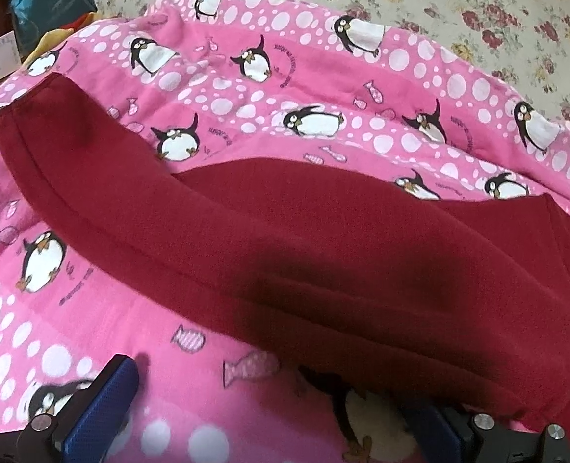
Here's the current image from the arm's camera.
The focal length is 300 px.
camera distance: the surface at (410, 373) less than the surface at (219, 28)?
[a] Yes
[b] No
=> a
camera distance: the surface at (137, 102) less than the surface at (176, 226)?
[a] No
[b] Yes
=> a
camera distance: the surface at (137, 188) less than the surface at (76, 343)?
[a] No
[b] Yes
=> a
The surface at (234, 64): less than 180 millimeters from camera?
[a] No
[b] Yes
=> a
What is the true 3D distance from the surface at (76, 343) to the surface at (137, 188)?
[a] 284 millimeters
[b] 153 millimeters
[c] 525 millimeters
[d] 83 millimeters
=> d
